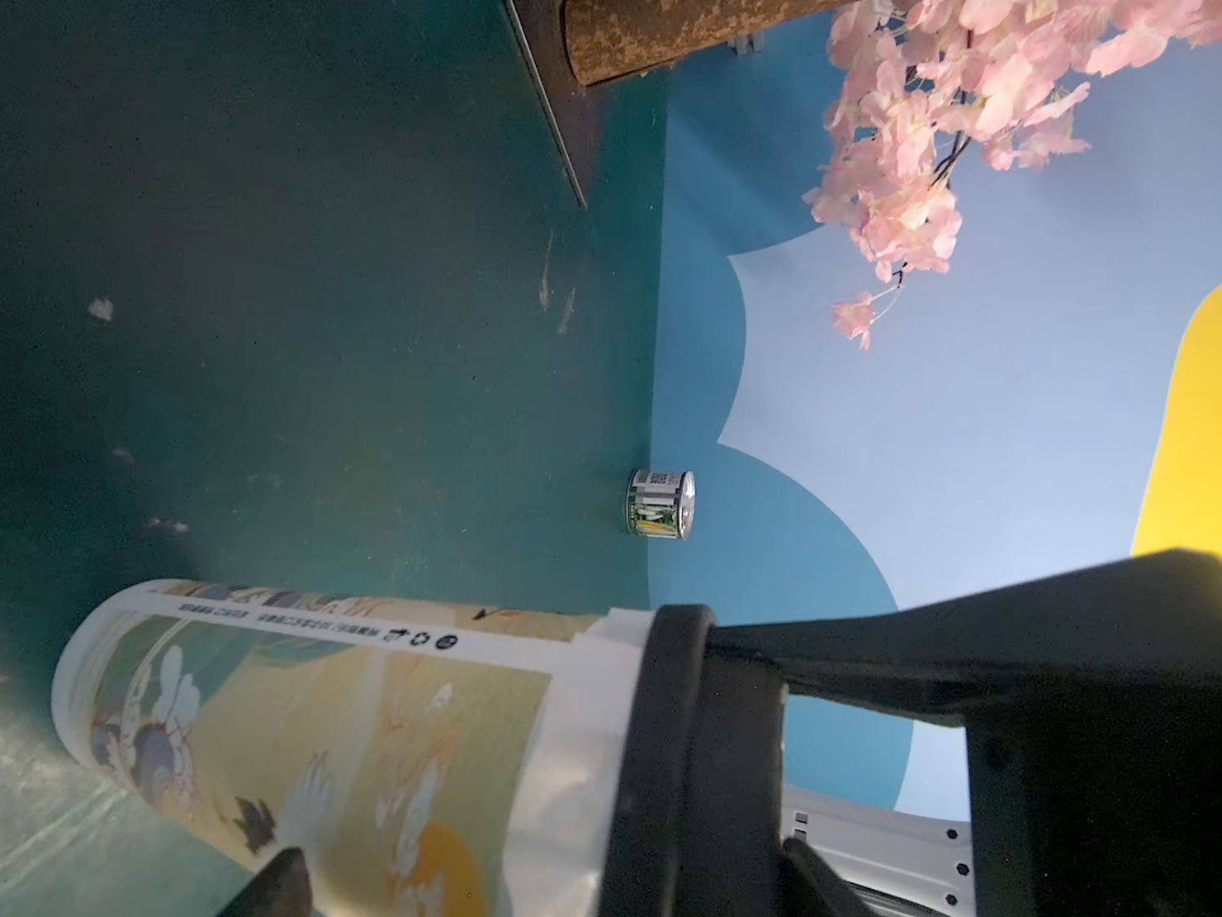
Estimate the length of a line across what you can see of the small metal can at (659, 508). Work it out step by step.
True span ≈ 6.6 cm
Edges: (658, 537), (662, 472)
Span in the image = √((662 - 658)² + (537 - 472)²) = 65 px
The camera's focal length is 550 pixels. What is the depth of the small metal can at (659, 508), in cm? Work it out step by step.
Depth = focal length · true span / span in the image = 550 · 6.6 / 65 = 55.8 cm
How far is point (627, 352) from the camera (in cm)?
54.5
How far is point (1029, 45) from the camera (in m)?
0.309
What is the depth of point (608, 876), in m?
0.077
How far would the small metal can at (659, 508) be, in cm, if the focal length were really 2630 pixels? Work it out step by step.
Depth = focal length · true span / span in the image = 2630 · 6.6 / 65 = 267.0 cm
